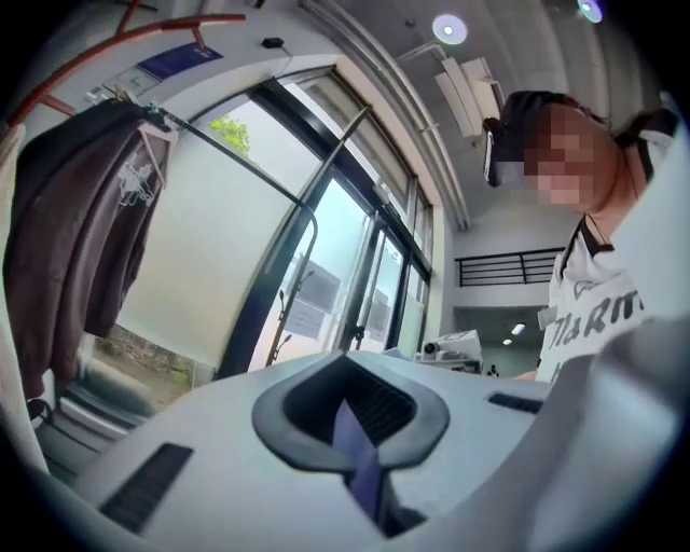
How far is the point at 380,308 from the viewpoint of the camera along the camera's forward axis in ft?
5.670

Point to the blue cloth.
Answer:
(360, 459)

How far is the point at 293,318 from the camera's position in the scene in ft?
3.444

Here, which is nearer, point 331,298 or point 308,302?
point 308,302

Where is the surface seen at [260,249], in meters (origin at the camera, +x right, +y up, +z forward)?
(-0.514, 0.137, 0.953)

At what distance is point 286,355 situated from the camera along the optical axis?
3.230 ft

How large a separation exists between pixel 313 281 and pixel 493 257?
4410 millimetres

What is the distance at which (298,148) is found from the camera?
1210 mm

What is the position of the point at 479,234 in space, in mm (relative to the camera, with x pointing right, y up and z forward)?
(3752, 1013, 3639)

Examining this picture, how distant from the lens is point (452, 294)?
3184 millimetres

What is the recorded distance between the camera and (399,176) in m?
2.790

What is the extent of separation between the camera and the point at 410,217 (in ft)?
8.533

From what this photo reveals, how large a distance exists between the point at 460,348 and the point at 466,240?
5.003m

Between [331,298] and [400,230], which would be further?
[400,230]

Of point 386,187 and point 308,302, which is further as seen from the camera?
point 386,187

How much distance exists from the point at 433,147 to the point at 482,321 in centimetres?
441.2

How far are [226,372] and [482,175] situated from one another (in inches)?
235.14

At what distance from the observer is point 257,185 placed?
3.115ft
